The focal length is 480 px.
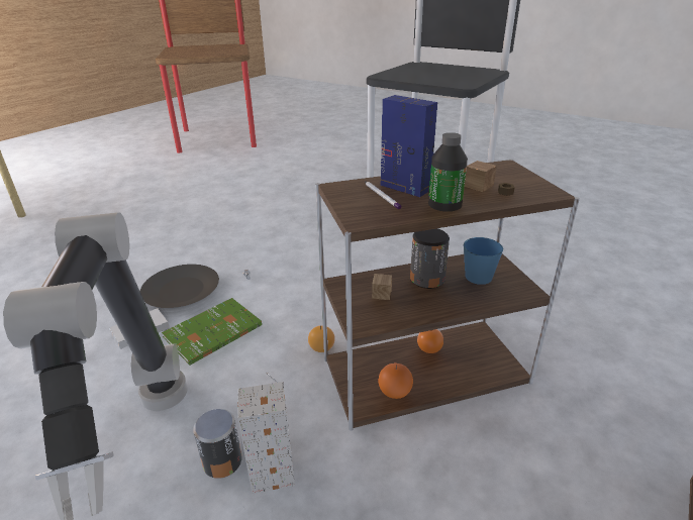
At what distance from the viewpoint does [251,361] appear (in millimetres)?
1162

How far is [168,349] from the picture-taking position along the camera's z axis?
101.8 cm

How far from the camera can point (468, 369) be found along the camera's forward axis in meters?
1.107

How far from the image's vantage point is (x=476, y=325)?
4.054 ft

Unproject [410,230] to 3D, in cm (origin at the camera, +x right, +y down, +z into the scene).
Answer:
(10.5, -4.8, 78.0)

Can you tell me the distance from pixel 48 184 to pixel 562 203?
214.5 centimetres

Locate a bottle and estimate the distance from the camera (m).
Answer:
[448, 175], 0.772 m

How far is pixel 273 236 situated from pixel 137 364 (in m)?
0.771

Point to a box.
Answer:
(407, 143)

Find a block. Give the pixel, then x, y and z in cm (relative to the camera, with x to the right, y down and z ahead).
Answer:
(480,176), at (24.4, -15.3, 86.1)

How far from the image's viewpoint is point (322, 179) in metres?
2.123

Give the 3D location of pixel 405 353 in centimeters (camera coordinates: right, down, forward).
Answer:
(14.2, 22.5, 115.2)

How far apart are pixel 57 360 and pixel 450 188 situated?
0.611m

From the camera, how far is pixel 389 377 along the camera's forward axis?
3.300 feet

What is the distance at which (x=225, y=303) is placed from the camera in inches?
52.60

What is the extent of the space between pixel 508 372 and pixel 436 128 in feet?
6.369

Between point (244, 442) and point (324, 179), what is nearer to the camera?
point (244, 442)

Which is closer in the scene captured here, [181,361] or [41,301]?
[41,301]

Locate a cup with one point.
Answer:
[481,265]

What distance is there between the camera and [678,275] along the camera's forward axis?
1.444m
